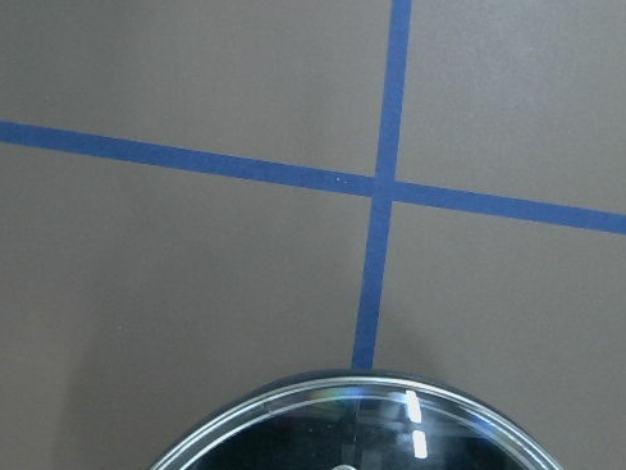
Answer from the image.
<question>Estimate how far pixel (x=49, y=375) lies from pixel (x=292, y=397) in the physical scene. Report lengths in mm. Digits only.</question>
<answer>132</answer>
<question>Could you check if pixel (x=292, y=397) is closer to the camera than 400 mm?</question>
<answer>Yes.</answer>
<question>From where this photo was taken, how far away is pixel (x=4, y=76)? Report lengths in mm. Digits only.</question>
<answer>288</answer>
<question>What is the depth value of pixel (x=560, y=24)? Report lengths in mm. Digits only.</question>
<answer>304</answer>
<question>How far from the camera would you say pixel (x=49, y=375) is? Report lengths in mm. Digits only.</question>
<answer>270</answer>
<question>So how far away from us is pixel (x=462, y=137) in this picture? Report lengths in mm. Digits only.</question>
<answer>294</answer>
